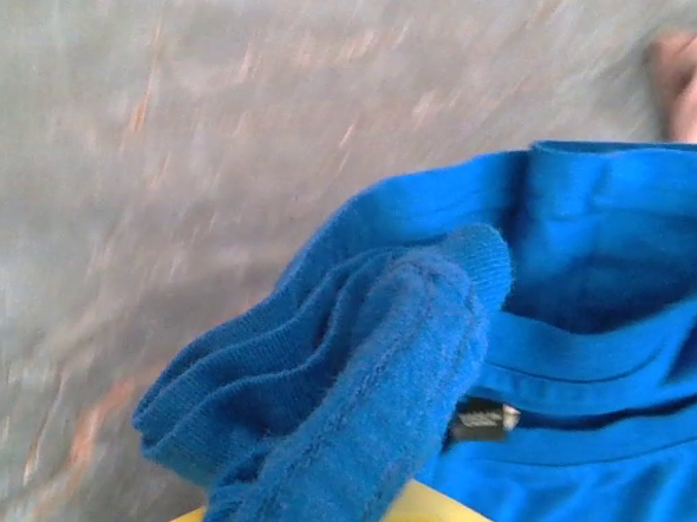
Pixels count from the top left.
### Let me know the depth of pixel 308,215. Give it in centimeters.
Estimated at 24.1 cm.

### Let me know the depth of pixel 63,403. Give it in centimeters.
Estimated at 17.5 cm.

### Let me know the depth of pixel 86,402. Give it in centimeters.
Estimated at 17.9 cm.

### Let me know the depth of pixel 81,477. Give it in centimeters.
Estimated at 17.4 cm.

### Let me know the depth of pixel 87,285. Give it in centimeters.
Estimated at 18.5 cm.

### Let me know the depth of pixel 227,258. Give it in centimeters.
Estimated at 21.6 cm.

